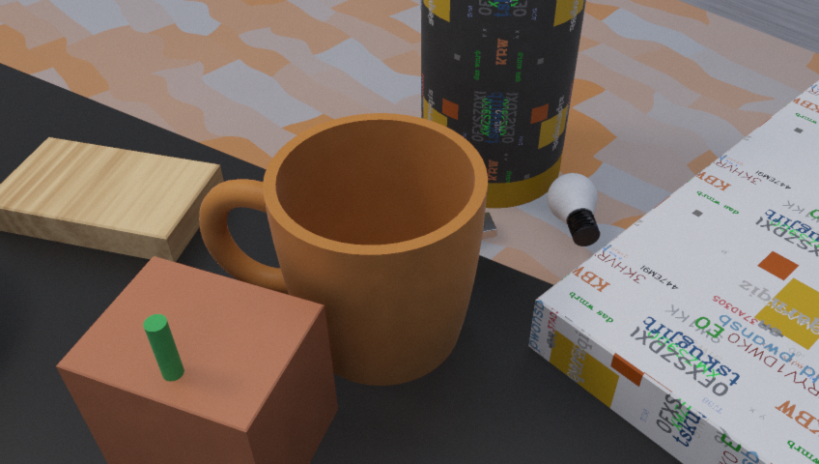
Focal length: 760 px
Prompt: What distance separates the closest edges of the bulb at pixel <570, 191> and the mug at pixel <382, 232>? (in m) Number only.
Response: 0.055

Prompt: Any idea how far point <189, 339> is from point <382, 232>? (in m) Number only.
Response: 0.105

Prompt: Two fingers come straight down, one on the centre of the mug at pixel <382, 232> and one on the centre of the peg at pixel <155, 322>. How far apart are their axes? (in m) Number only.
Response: 0.087

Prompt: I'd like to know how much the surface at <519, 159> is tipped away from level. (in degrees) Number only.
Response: 90

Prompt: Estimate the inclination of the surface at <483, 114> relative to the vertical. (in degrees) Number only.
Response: 0

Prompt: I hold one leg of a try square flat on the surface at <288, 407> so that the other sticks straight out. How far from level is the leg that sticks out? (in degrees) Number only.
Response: 0

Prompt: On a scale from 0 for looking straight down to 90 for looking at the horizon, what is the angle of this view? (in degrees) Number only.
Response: 47

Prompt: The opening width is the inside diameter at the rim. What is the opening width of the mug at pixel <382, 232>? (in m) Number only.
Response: 0.066

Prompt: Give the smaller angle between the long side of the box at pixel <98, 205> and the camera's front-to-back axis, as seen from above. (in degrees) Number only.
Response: 75

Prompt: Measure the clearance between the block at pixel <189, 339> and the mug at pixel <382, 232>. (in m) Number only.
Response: 0.006

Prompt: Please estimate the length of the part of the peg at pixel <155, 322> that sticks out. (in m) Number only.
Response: 0.022

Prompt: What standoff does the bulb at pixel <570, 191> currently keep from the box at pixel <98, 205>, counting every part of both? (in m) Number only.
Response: 0.151

